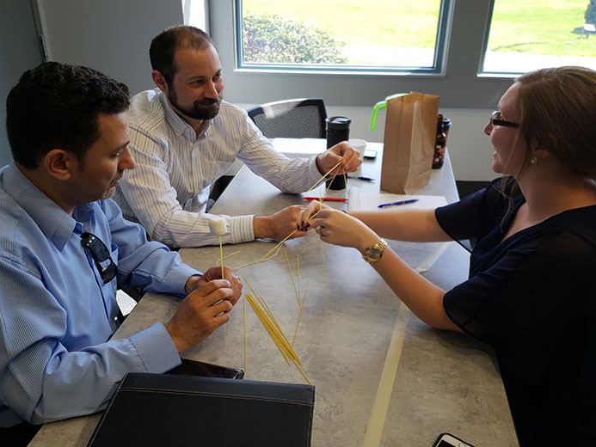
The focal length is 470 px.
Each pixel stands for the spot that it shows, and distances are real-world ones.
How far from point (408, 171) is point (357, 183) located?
0.25m

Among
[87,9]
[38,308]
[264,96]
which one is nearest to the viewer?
[38,308]

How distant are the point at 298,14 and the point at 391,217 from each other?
8.73 feet

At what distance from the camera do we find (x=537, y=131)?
1.12 m

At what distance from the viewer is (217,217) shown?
162cm

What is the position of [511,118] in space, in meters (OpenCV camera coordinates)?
(0.54, -0.27, 1.21)

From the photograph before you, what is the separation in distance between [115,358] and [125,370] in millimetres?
33

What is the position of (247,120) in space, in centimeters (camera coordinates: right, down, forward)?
(-23, -46, 213)

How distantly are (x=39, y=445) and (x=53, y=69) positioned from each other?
30.6 inches

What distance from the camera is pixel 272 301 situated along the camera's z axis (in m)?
1.29

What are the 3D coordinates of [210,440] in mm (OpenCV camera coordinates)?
(-140, 346, 755)

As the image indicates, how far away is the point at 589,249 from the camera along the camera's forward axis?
1029 mm

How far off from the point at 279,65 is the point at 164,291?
2.88m

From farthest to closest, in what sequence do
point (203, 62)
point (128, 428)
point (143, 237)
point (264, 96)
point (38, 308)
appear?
point (264, 96)
point (203, 62)
point (143, 237)
point (38, 308)
point (128, 428)

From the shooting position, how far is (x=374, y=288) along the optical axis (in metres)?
1.37

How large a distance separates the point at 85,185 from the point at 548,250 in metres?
1.07

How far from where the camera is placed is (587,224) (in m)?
1.07

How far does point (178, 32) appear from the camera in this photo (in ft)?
5.92

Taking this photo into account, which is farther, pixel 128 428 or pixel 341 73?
pixel 341 73

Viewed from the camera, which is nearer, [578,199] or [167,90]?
[578,199]

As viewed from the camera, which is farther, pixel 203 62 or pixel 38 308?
pixel 203 62

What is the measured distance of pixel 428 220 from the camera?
1.59 meters

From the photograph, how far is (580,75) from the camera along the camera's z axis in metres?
1.08
